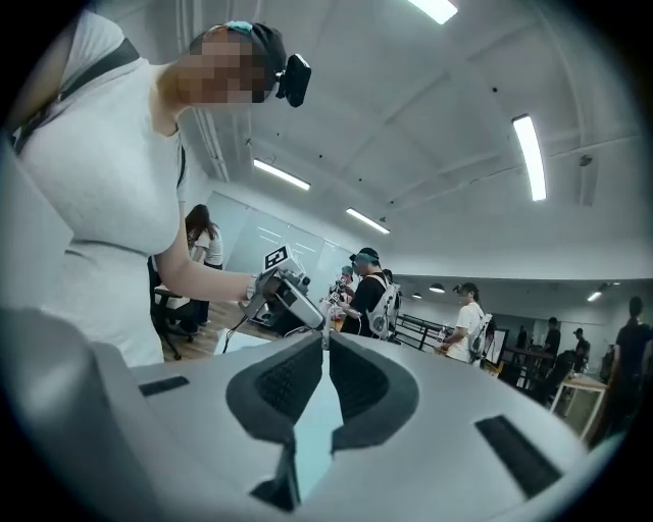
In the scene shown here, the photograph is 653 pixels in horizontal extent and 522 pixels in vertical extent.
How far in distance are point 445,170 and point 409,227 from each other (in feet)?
7.456

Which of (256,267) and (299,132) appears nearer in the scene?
(299,132)

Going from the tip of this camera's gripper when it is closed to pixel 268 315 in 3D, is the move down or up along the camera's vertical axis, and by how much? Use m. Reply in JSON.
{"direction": "down", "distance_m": 0.051}

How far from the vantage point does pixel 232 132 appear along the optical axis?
250.2 cm

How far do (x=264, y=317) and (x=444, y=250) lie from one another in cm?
426.6

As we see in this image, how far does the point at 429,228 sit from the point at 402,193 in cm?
142.0

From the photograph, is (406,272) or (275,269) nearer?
(275,269)

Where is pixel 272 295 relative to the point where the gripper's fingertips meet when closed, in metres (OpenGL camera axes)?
(-0.087, -0.011, -0.155)

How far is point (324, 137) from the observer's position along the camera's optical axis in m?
2.573

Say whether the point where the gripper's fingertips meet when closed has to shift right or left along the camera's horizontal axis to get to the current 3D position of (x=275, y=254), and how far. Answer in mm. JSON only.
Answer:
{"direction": "left", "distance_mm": 94}

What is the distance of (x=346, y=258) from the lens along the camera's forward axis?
4.655 metres

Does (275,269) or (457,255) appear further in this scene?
(457,255)

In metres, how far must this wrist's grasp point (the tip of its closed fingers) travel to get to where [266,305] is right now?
0.184

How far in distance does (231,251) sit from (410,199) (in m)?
4.674

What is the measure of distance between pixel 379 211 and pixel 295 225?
7.953ft

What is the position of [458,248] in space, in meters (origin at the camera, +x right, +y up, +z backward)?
(3.056, 0.249, -2.906)

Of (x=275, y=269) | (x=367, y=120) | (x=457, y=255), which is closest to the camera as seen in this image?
(x=275, y=269)

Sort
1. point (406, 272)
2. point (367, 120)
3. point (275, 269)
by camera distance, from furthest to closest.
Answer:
1. point (406, 272)
2. point (367, 120)
3. point (275, 269)

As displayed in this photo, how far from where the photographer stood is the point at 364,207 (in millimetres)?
4265

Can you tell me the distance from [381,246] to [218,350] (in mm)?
5289

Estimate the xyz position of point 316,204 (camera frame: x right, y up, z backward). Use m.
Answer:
(-0.275, 1.639, -4.459)

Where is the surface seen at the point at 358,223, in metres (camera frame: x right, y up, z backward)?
(1.065, 1.154, -4.899)

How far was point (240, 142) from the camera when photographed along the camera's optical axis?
9.158 ft

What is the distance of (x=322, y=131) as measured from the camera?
244.7 centimetres

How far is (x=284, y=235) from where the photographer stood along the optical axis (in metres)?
4.102

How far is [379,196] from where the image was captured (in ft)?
11.964

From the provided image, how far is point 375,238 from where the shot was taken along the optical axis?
16.734ft
